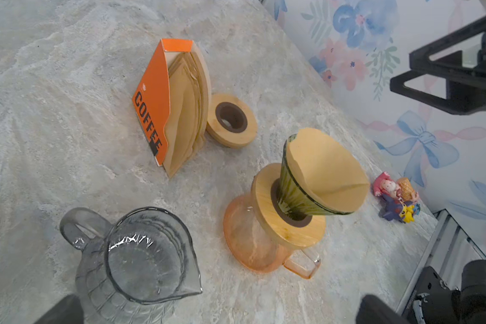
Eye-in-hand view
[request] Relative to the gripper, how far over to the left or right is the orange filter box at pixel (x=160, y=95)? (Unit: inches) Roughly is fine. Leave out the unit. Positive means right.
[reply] -3
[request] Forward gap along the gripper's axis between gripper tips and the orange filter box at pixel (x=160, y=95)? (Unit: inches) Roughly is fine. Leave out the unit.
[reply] 12
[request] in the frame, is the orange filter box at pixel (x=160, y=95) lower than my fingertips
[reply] no
